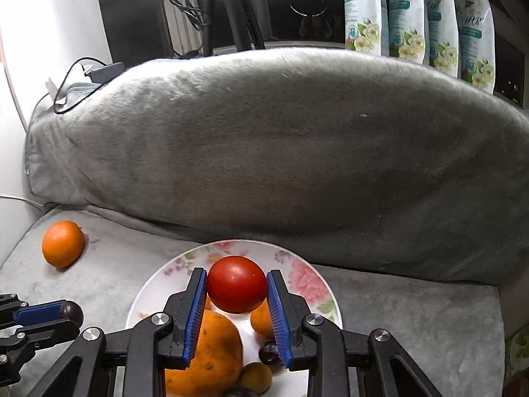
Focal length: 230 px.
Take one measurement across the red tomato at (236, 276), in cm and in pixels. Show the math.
Actual span ≈ 3.1 cm
Opposite edges: (236, 255), (236, 313)
Apparent span = 313 − 255 = 58 px
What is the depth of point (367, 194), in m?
0.153
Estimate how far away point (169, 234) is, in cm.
29.2
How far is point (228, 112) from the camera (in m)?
0.149
